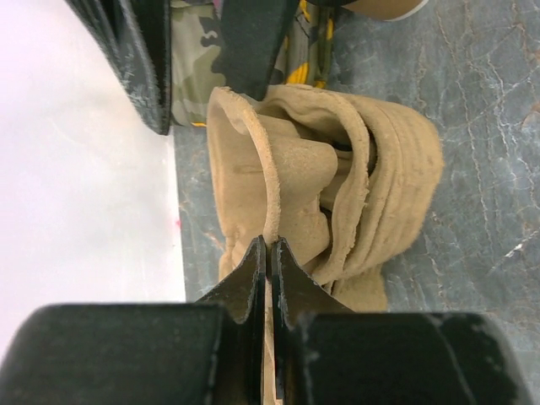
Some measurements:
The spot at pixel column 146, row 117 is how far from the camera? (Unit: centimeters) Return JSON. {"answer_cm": 13.9}
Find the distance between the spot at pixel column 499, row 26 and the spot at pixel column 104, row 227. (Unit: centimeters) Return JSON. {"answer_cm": 43.0}
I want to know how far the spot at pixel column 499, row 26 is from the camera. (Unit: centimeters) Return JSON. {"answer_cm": 21.0}
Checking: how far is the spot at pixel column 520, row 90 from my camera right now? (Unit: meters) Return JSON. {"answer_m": 0.207}
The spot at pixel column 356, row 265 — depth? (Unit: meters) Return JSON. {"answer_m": 0.179}
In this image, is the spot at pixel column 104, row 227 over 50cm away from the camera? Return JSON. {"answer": false}
